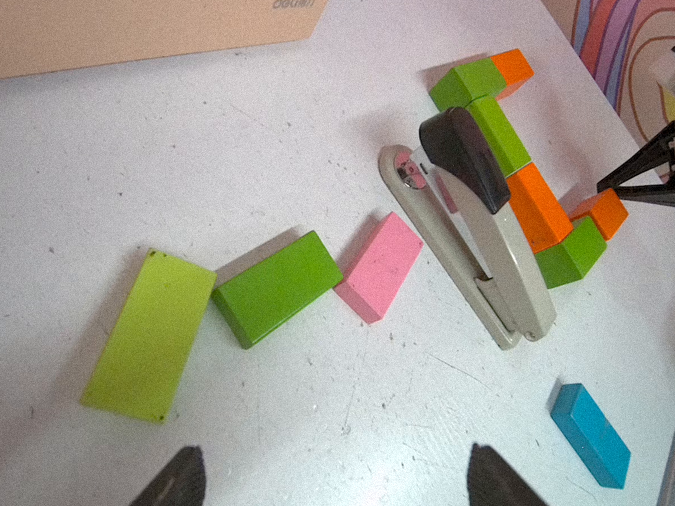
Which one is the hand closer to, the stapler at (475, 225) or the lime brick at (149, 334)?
That's the lime brick.
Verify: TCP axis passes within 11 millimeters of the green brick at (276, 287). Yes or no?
No
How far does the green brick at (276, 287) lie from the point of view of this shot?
Depth: 177 millimeters.
